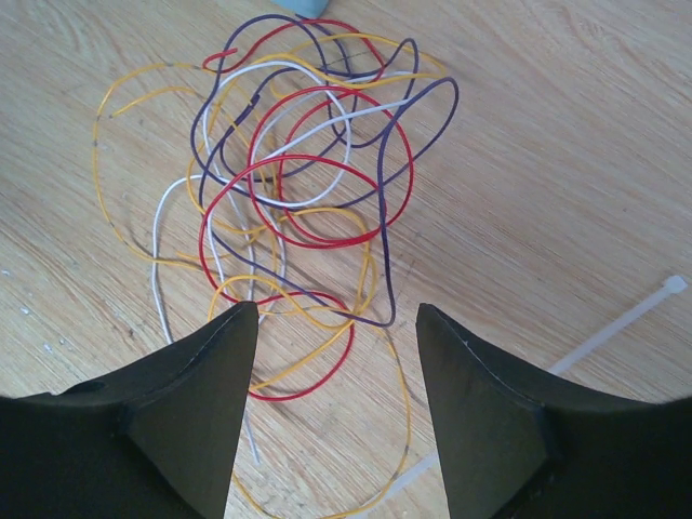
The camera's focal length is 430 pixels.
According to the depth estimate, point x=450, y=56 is 24.4 cm from the camera.
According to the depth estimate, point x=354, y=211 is 23.7 cm from the camera.
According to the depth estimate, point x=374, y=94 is 24.5 cm from the camera.
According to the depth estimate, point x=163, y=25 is 26.1 cm from the camera.
